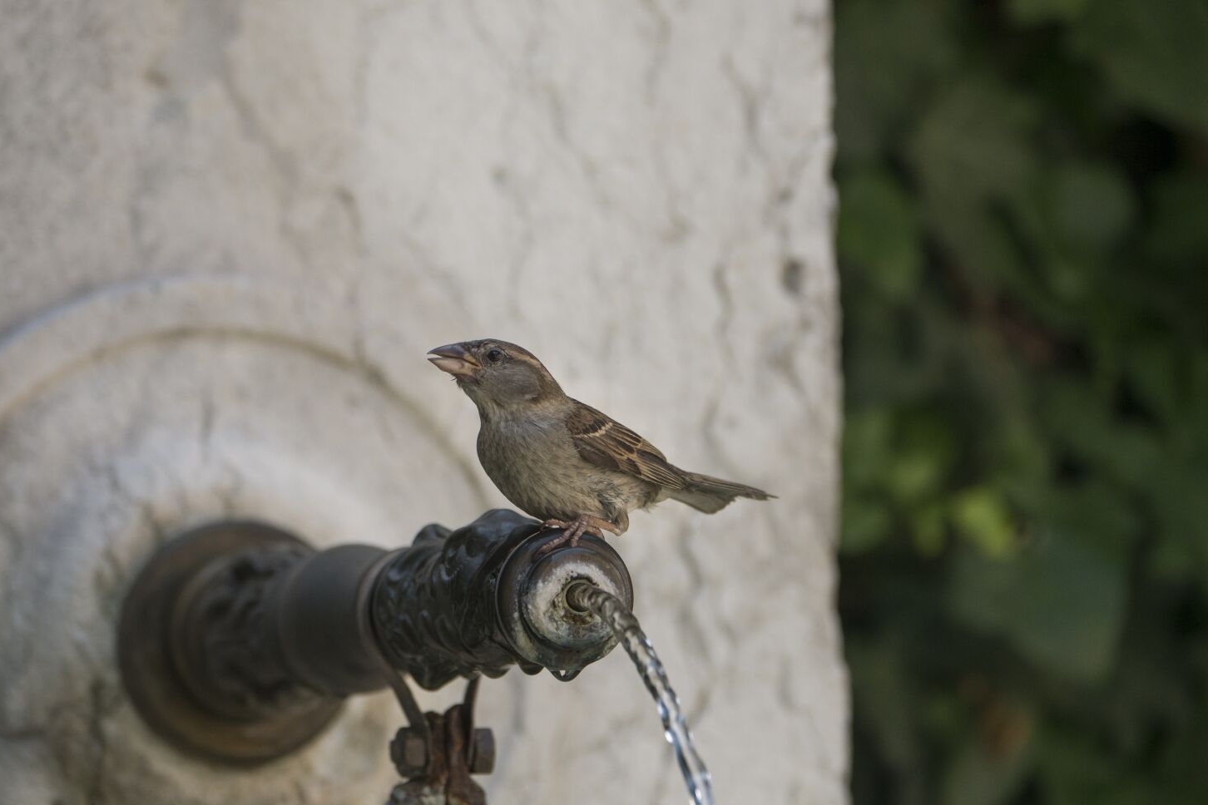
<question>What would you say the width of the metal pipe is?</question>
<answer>about 0.059 meters</answer>
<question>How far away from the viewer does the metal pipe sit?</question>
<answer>about 0.822 meters</answer>
